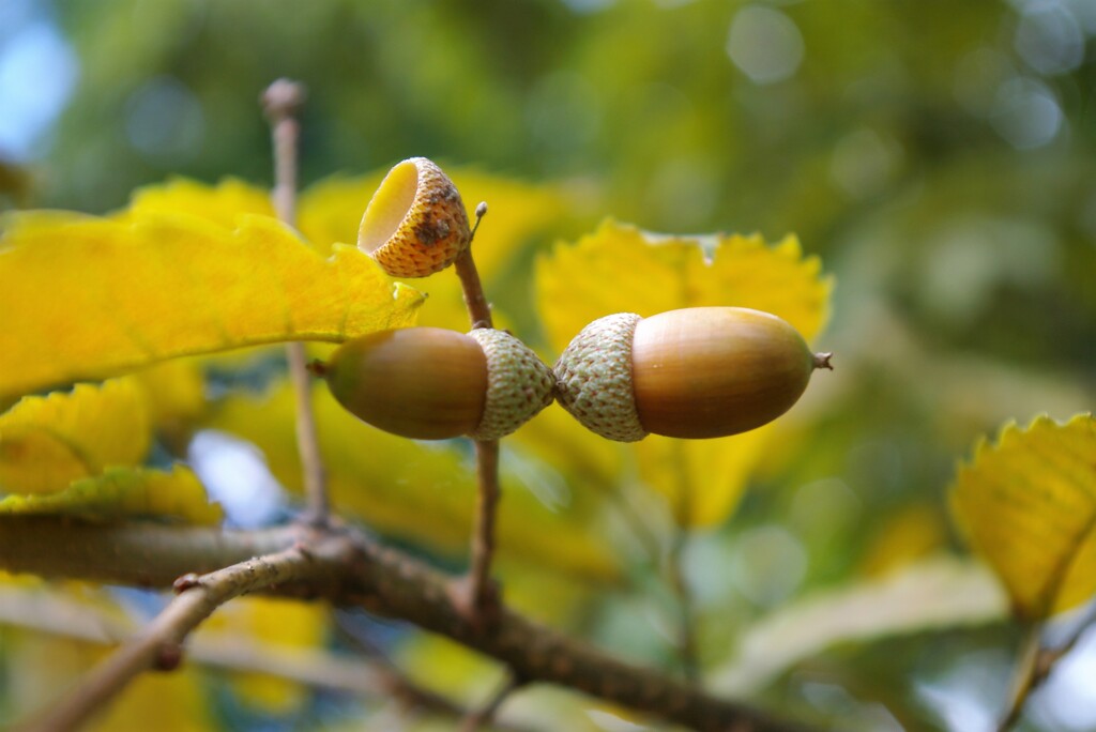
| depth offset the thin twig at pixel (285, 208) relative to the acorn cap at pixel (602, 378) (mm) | 45 |
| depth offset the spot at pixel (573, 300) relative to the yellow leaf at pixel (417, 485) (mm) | -27 |
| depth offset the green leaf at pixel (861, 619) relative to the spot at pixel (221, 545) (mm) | 67 |
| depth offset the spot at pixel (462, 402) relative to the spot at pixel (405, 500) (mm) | -68 |
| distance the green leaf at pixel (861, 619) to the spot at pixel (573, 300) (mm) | 81 |
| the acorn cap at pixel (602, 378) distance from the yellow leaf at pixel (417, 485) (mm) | 66 |
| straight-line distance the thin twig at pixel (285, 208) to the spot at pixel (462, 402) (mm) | 59 |
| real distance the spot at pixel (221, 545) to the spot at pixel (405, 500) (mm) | 49 |
